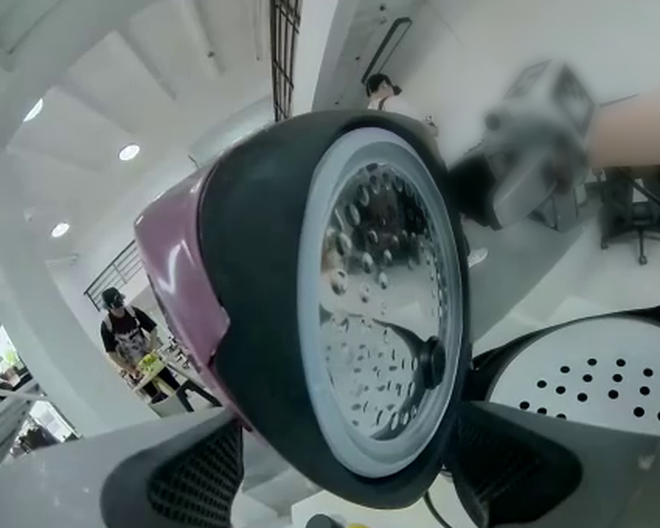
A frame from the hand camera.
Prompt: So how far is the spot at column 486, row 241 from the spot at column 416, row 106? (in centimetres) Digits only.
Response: 228

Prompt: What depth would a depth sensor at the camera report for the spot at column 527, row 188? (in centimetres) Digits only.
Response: 13

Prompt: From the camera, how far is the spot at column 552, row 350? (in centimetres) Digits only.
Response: 19

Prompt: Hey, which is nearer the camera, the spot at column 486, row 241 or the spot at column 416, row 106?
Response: spot at column 486, row 241

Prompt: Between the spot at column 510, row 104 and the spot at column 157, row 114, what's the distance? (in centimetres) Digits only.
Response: 615

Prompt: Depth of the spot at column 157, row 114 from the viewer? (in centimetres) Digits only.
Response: 396

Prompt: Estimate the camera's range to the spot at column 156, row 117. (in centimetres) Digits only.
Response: 399

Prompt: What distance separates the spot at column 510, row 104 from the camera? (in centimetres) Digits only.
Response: 16

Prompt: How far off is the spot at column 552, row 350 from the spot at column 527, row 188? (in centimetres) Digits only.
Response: 20

